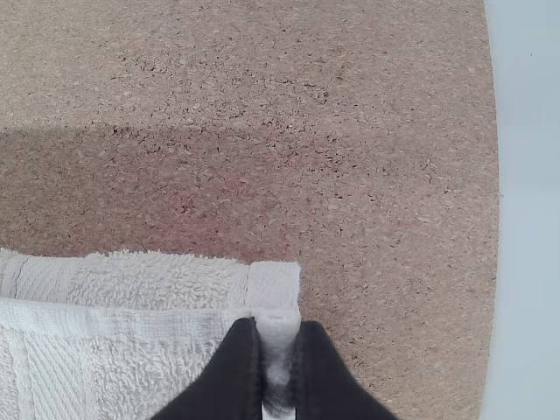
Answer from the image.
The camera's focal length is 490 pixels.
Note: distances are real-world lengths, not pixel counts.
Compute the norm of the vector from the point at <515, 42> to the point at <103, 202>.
16.5 centimeters

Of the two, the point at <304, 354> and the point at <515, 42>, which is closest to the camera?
The point at <304, 354>

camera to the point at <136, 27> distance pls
15.3 centimeters

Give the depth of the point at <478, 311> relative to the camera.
15.1 centimeters

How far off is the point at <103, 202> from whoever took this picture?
14.9 centimeters

